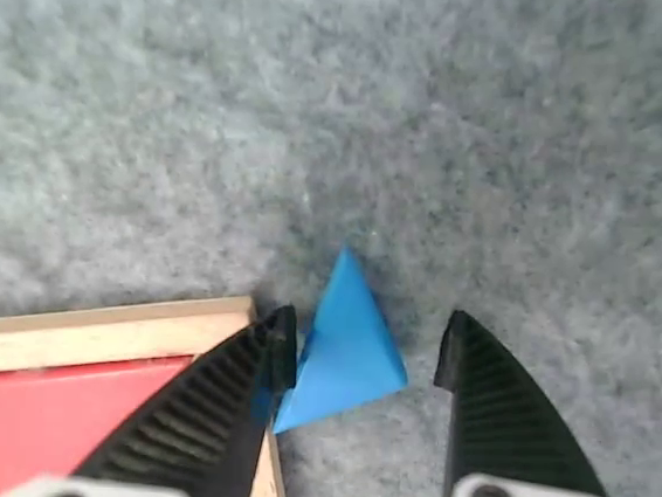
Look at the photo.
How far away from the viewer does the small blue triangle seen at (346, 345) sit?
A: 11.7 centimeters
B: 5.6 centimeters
A
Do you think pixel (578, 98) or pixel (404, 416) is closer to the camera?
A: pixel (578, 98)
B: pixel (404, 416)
A
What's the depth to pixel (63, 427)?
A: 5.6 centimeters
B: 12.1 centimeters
B
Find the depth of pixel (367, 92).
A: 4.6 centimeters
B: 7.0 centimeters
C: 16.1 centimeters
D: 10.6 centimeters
D
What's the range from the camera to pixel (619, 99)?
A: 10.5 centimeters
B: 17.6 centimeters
A
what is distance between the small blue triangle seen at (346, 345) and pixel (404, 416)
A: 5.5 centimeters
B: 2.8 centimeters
B
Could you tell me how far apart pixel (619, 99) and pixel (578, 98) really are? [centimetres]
0.8 centimeters
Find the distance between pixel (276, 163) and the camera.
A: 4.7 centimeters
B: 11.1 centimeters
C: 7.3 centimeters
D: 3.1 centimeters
B
